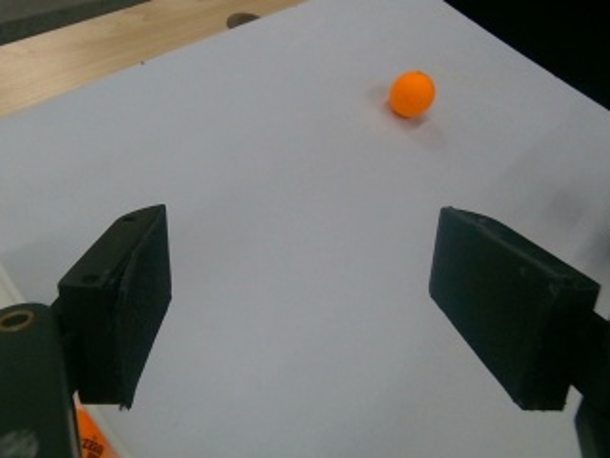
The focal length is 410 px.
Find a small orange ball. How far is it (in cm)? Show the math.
Position in the image: (412, 92)
Endpoints: (411, 71), (411, 117)
Apparent size = 117 - 71 = 46 px
Physical size ≈ 4.0 cm
Distance = focal length × physical size / apparent size = 410 × 4.0 / 46 = 35.7 cm
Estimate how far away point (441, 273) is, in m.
0.099
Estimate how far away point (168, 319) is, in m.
0.253
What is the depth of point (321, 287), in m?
0.282
